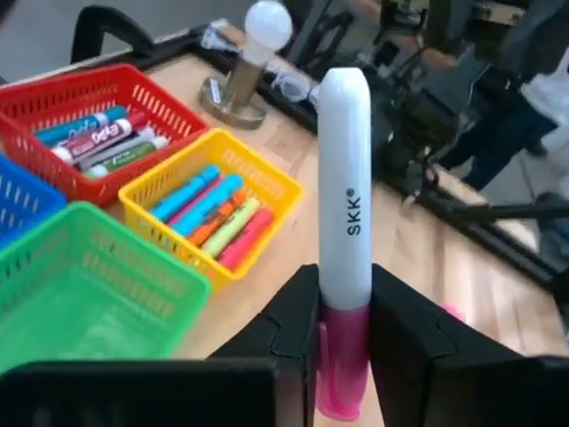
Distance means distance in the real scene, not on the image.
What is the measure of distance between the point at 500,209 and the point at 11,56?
1.936 m

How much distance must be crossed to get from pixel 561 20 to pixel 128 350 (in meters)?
0.361

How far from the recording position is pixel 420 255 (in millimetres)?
523

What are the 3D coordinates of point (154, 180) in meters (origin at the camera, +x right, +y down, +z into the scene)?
(-0.108, -0.027, 0.328)

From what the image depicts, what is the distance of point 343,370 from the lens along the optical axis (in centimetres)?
8.7

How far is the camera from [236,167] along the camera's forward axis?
41.2 cm

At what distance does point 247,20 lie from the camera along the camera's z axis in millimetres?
471

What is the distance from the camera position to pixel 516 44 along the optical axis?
0.221 metres

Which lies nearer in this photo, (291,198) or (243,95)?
(291,198)

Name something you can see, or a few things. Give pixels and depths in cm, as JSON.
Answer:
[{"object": "red bin", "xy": [103, 131], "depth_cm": 35.4}, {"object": "yellow bin", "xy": [216, 208], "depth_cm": 36.7}, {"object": "white-bulbed lamp", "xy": [263, 34], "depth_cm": 46.7}, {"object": "marker", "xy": [343, 178], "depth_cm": 7.9}]

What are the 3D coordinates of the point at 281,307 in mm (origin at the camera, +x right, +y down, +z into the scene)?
(0, 19, 77)

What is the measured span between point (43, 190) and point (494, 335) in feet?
1.683

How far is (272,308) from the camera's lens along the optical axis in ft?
0.251

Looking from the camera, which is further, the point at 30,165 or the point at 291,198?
the point at 291,198

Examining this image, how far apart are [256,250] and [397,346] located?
244 millimetres

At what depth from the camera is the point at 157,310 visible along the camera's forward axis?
0.964 ft

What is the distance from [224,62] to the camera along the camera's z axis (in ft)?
1.958

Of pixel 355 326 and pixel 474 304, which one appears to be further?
pixel 474 304
